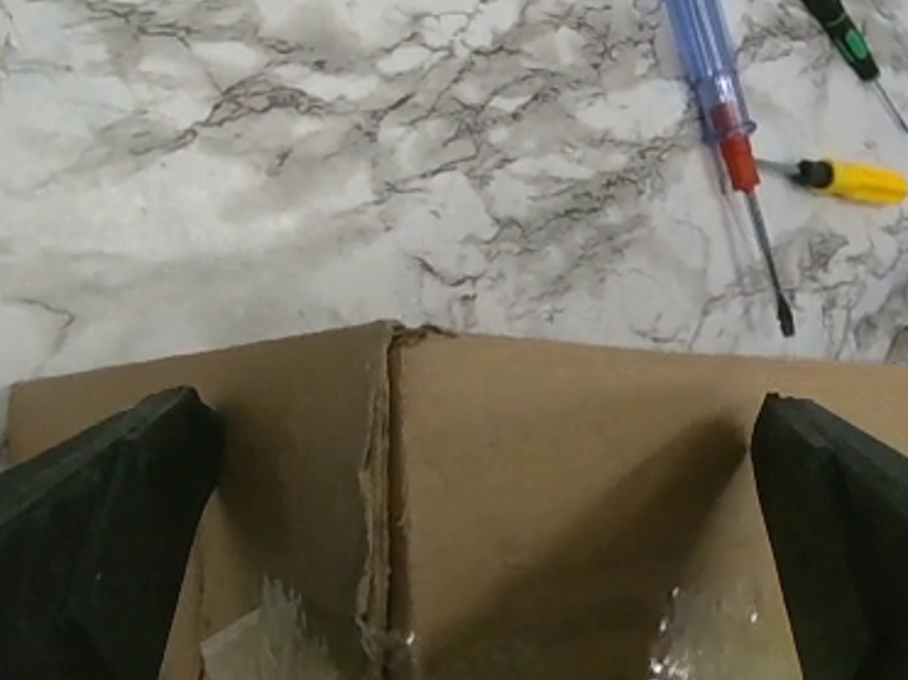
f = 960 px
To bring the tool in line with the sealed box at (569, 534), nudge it right.
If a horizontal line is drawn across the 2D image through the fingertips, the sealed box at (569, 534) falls below it.
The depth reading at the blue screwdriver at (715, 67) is 442 mm.
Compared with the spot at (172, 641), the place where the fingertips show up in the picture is higher.
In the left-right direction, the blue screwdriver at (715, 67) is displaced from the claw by 94 mm to the right.
